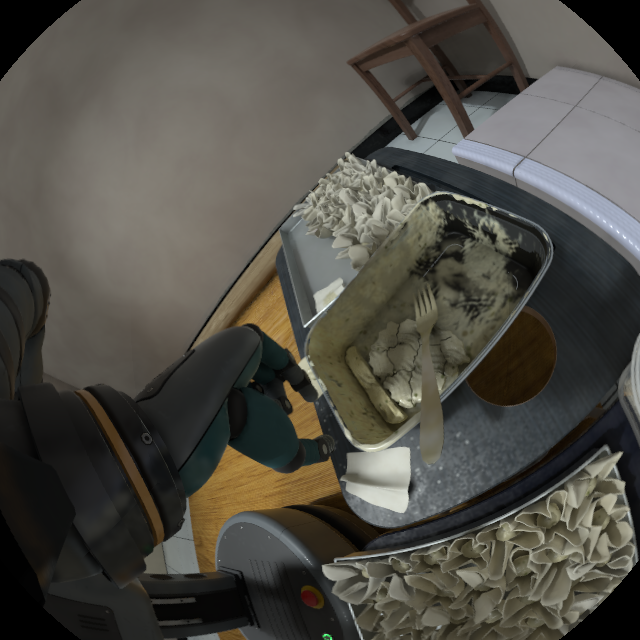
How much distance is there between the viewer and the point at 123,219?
0.820 metres

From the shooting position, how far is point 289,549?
255 millimetres

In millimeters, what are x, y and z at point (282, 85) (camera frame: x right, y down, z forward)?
(-155, -967, 648)

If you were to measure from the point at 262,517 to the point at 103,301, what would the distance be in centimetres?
149.3

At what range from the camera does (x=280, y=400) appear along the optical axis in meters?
0.157

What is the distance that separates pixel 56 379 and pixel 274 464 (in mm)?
2805

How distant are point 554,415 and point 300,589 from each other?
41.4cm

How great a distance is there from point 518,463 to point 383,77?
135.1 cm

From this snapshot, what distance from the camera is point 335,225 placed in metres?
0.383

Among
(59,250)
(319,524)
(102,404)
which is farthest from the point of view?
(59,250)

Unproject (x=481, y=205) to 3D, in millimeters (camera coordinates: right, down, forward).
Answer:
(149, -106, 170)

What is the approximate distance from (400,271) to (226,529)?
2.014ft

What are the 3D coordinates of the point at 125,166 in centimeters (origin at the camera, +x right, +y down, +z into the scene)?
(-86.3, -68.1, 66.2)

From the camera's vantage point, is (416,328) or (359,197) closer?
(416,328)

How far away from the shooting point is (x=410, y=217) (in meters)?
0.231

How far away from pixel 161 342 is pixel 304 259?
144.4cm

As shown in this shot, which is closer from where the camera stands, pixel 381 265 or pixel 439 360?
pixel 439 360

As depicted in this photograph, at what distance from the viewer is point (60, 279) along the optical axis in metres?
0.826

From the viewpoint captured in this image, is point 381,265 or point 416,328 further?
point 381,265

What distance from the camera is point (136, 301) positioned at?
1.139 metres

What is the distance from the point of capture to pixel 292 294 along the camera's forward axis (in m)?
0.438

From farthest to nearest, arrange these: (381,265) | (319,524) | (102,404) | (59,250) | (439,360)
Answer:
(59,250), (319,524), (381,265), (439,360), (102,404)

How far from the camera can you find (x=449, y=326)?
0.693ft
